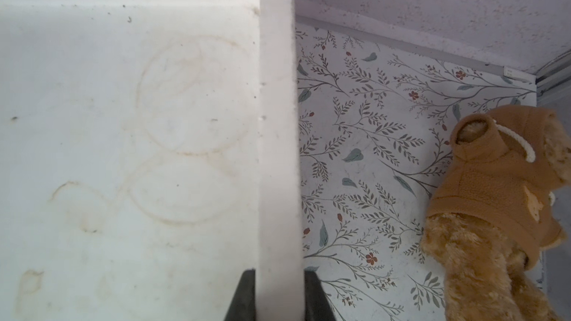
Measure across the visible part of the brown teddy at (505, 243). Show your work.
Real size ≈ 17.7 cm
Edges: (427, 253), (565, 237)
Size in the image = √((565 − 427)² + (253 − 237)²) = 139 px
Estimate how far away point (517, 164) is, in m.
0.28
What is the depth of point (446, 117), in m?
0.40
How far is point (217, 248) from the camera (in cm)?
10.6
